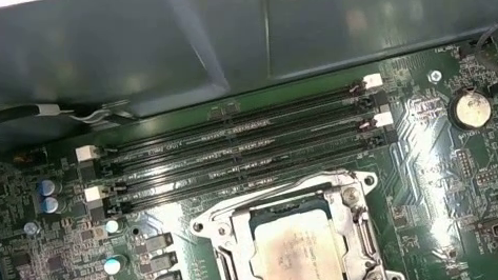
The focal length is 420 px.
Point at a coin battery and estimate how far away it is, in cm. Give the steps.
Position in the image: (469, 108)
Endpoints: (449, 109), (492, 109)
Span in pixels = 492 − 449 = 43 px
True span ≈ 2.4 cm
Distance from the camera = focal length × true span ÷ span in pixels = 420 × 2.4 ÷ 43 = 23.4 cm
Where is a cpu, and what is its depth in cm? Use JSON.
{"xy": [290, 257], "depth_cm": 21.5}
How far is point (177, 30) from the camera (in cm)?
13.6
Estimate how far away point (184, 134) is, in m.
0.223
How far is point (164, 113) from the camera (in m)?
0.225
